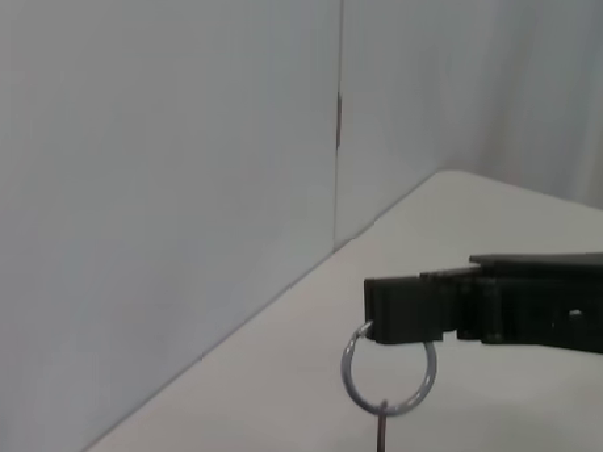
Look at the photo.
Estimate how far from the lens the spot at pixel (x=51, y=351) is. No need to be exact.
approx. 0.44 meters

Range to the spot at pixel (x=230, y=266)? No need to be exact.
approx. 0.56 meters

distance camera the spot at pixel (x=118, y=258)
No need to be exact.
approx. 0.46 meters

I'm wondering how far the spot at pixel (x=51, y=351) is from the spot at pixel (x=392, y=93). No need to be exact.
approx. 0.36 meters

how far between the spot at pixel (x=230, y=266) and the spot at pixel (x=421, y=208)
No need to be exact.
approx. 0.26 meters

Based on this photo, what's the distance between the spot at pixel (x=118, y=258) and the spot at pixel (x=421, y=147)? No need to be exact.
approx. 0.38 meters

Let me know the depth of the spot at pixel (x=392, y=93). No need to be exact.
approx. 0.67 meters

